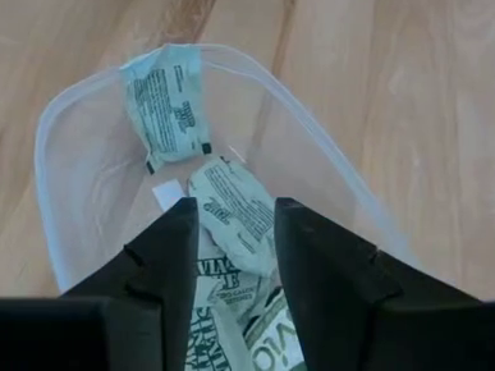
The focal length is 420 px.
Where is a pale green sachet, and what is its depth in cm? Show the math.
Position in the image: (161, 74)
Edges: (127, 113), (202, 102)
Span in pixels = sqrt((202 - 127)**2 + (113 - 102)**2) = 76 px
Actual span ~ 3.1 cm
Depth = focal length * actual span / span in pixels = 420 * 3.1 / 76 = 17.1 cm
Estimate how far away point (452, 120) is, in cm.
21.0
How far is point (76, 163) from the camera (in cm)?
18.6
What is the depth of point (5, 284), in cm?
15.8
